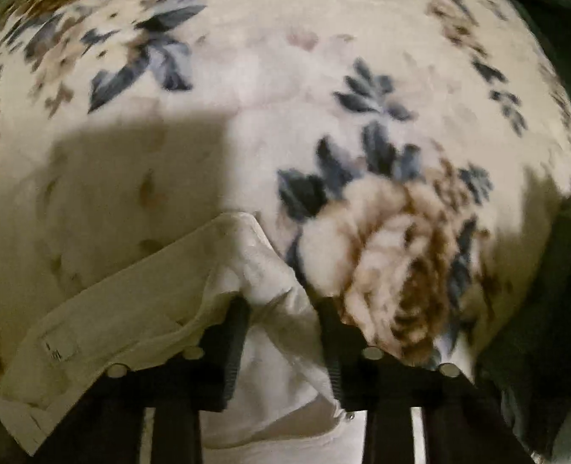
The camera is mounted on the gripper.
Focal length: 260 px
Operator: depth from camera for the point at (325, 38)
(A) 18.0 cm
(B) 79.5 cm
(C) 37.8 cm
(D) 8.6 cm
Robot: A
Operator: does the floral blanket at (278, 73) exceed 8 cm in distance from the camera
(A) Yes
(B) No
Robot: A
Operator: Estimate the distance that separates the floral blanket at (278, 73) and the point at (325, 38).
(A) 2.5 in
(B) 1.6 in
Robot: A
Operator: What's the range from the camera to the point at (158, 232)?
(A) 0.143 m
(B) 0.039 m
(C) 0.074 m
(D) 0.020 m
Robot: A
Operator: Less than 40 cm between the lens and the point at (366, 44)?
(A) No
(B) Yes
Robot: B
